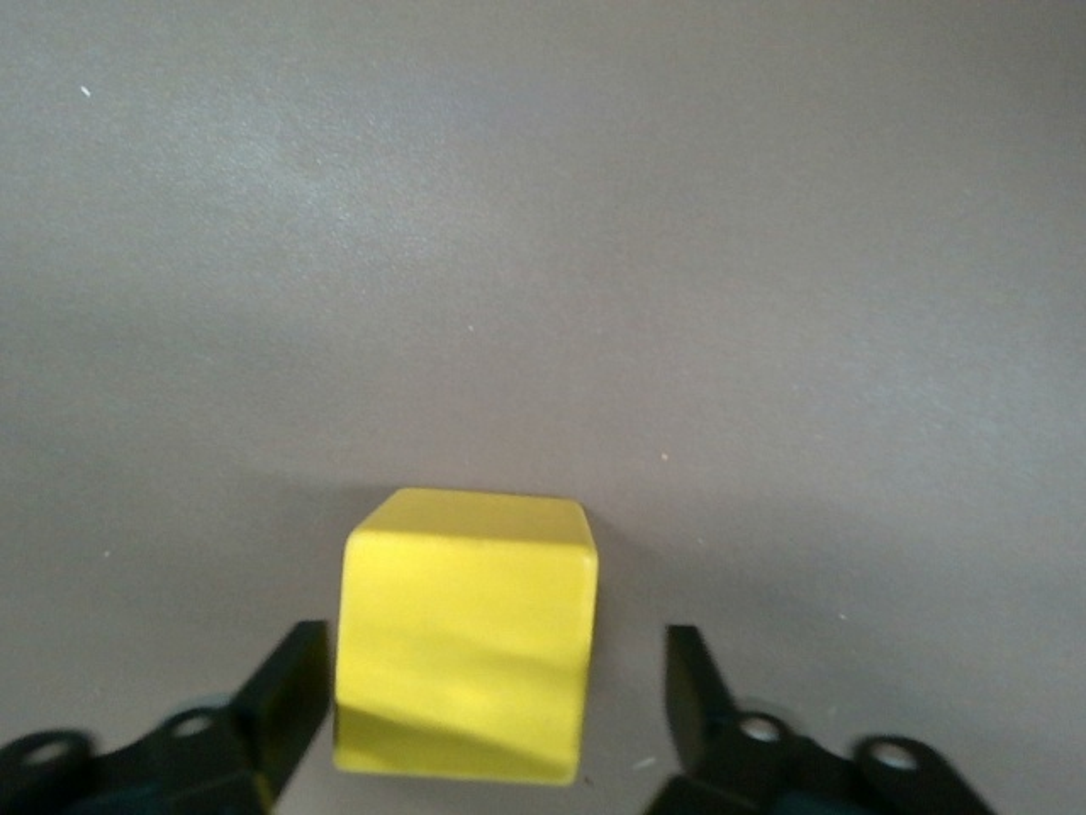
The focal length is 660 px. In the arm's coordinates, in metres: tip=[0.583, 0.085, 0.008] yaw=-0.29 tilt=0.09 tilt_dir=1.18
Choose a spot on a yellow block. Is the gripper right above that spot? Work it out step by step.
Yellow block: pixel (469, 586)
Going straight down, the gripper lands at: (504, 649)
Offset right in the picture ≈ -0.005 m
Offset up in the picture ≈ 0.026 m
Picture right, in the arm's axes = (cos(yaw), sin(yaw)) = (cos(-0.29), sin(-0.29)) = (0.958, -0.286)
Picture up, in the arm's axes = (-sin(yaw), cos(yaw)) = (0.286, 0.958)
Move = offset right × picture right + offset up × picture up = -0.005 × (0.958, -0.286) + 0.026 × (0.286, 0.958) = (0.003, 0.026) m
New position = tip + move = (0.583, 0.085) + (0.003, 0.026) = (0.586, 0.111) m
Length of the move = √(0.003² + 0.026²) = 0.026 m
Lined up (within 0.02 m)? 0.026 ≥ 0.02, so no
